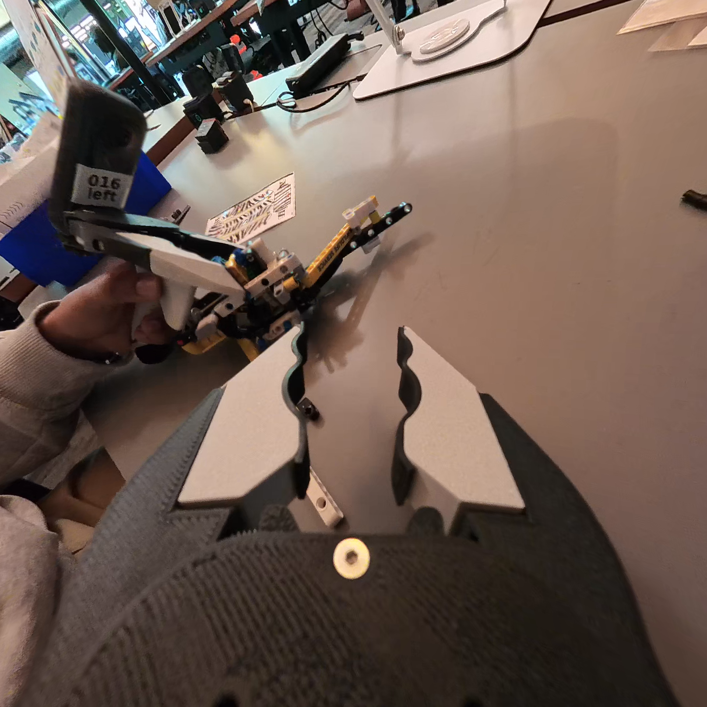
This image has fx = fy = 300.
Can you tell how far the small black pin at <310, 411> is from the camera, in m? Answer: Around 0.187 meters.
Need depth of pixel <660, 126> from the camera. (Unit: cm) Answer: Around 19.2 centimeters.
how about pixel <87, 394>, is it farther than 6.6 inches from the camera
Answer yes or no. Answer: Yes.
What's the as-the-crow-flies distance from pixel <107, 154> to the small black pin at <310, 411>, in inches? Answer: Around 9.6 inches.
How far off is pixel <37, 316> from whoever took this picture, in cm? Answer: Around 26.3 centimeters.
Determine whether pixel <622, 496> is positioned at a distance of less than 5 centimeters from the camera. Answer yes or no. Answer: No.
